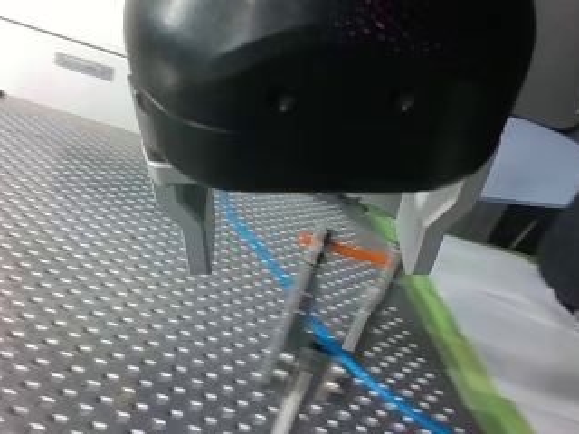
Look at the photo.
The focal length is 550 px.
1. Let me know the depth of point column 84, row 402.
0.295 metres
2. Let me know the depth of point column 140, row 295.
0.408 metres
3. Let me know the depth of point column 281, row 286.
0.502 metres
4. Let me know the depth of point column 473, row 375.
0.469 metres
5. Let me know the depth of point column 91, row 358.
0.329 metres
